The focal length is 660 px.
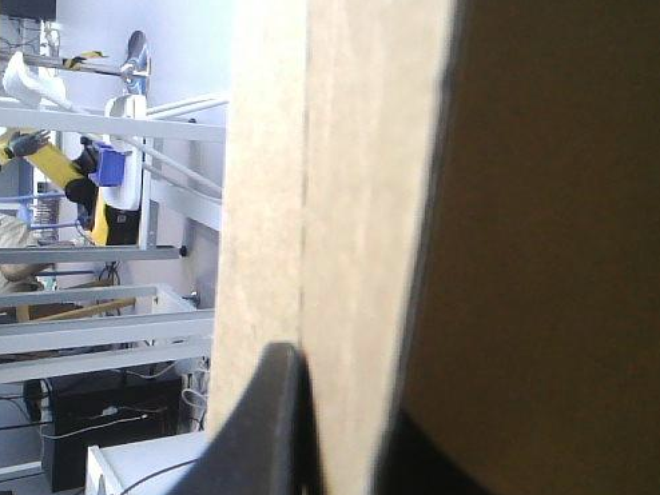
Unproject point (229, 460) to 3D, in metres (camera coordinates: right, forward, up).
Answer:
(-0.012, 0.081, -0.026)

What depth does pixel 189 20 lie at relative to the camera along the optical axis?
2.48m

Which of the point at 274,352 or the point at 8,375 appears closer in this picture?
the point at 274,352

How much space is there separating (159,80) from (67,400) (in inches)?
51.07

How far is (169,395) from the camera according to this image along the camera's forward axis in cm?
252.0

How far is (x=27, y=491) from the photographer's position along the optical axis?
2.47m

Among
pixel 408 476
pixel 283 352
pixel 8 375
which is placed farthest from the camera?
pixel 8 375

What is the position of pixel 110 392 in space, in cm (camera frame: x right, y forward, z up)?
(-80.6, 243.9, -53.4)

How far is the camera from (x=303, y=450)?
95 mm

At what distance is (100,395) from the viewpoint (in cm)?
242.2

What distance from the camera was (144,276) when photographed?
273.3 centimetres

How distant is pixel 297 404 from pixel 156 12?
2.87 m

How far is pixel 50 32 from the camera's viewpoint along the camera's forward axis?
12.325 ft

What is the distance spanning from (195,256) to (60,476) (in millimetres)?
956

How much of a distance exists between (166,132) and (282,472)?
1636mm

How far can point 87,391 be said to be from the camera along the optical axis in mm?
2385

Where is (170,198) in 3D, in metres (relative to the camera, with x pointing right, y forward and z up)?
(-0.557, 2.285, 0.173)

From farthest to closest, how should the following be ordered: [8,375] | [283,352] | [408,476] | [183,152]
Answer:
[183,152] > [8,375] > [283,352] > [408,476]

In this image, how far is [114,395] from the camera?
2453 millimetres

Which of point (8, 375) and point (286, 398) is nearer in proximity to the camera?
point (286, 398)

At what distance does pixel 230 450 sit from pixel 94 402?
2.54 meters

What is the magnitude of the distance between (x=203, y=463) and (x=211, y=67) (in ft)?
7.88

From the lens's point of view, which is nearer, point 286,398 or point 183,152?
point 286,398
